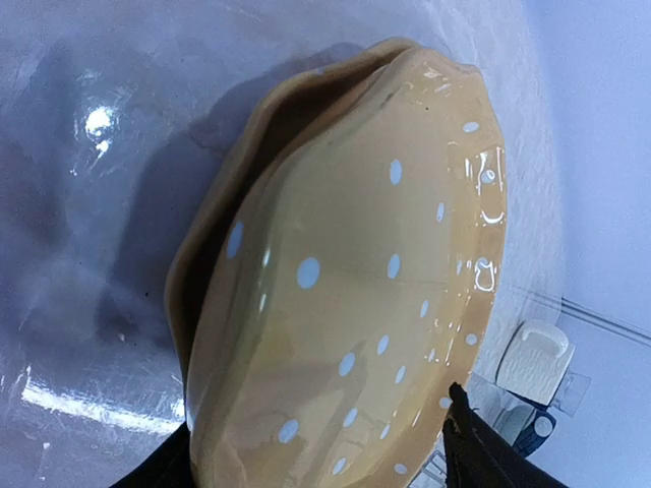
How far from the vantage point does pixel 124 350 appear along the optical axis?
96mm

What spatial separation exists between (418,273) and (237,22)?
0.137 meters

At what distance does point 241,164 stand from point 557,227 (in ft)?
1.657

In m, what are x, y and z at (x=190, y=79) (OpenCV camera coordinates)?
(-0.038, -0.046, 0.088)

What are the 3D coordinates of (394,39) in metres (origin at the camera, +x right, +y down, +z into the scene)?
(0.028, -0.086, 0.132)

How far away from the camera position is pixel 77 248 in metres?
0.080

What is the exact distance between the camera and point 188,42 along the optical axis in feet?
0.272

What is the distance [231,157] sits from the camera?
103 millimetres

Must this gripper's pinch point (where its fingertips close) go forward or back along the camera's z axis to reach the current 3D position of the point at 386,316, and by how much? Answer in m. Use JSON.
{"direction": "forward", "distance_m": 0.068}

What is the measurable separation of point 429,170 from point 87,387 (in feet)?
0.527

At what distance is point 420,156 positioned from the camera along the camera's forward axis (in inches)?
5.88

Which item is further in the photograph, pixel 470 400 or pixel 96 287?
pixel 470 400

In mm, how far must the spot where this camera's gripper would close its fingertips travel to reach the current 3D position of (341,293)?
52

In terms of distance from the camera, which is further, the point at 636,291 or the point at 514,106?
the point at 636,291

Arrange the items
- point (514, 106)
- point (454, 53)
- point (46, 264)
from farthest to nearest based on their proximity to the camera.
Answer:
point (514, 106) > point (454, 53) > point (46, 264)

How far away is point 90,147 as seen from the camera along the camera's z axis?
7.5 cm

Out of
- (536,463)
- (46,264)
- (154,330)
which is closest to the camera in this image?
(46,264)

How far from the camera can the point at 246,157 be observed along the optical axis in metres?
0.103

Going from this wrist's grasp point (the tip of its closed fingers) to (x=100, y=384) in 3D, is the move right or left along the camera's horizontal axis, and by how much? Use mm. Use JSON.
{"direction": "left", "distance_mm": 73}

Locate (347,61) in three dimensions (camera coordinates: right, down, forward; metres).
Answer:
(0.008, -0.066, 0.119)

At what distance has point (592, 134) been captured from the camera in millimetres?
322

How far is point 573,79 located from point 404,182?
289 mm

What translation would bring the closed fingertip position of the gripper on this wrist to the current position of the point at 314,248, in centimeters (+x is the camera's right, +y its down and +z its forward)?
(-0.5, -4.9, 2.6)

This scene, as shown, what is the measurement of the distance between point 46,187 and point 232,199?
5.3cm

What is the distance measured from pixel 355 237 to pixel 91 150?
0.305 feet

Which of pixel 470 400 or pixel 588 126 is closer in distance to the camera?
pixel 588 126

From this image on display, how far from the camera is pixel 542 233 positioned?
1.259ft
